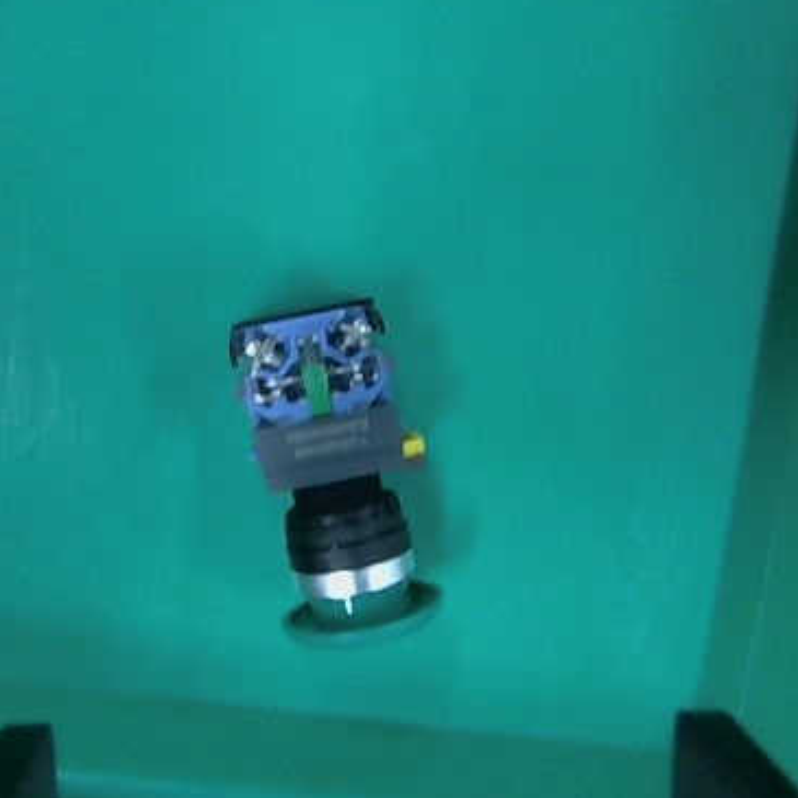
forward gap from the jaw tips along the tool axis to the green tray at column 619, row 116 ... 0.098 m
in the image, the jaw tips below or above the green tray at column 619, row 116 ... below
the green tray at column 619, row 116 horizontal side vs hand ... right
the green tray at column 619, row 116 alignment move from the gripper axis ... 0.069 m right and 0.110 m up
